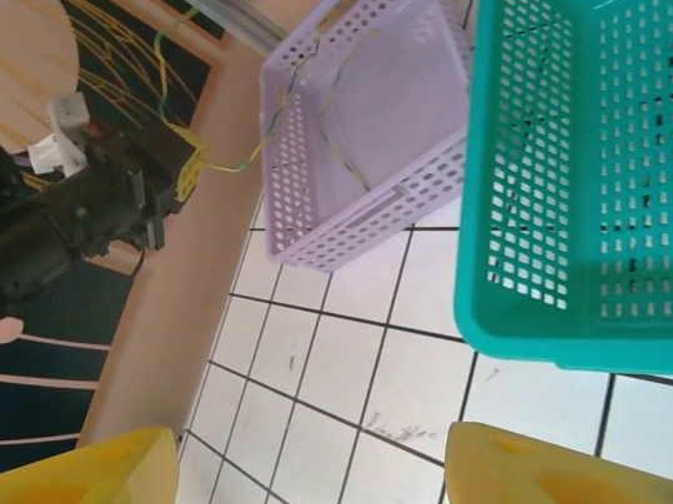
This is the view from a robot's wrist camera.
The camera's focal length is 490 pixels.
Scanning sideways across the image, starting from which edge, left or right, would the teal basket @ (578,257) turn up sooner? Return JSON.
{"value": "right"}

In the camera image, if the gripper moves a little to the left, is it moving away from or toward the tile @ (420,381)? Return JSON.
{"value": "away from"}

